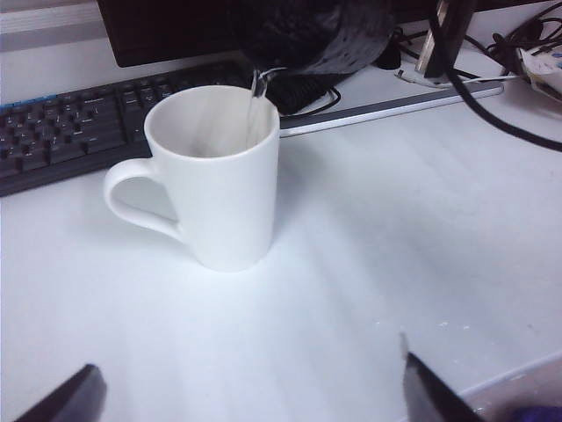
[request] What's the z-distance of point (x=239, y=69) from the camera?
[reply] approx. 49.5 centimeters
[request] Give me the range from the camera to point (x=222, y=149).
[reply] approx. 31.5 centimeters
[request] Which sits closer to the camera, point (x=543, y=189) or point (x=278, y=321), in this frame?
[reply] point (x=278, y=321)
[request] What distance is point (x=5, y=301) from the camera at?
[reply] approx. 30.6 centimeters
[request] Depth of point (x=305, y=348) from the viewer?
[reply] approx. 28.3 centimeters
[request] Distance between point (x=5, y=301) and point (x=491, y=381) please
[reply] approx. 35.7 centimeters
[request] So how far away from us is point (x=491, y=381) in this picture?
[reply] approx. 26.9 centimeters
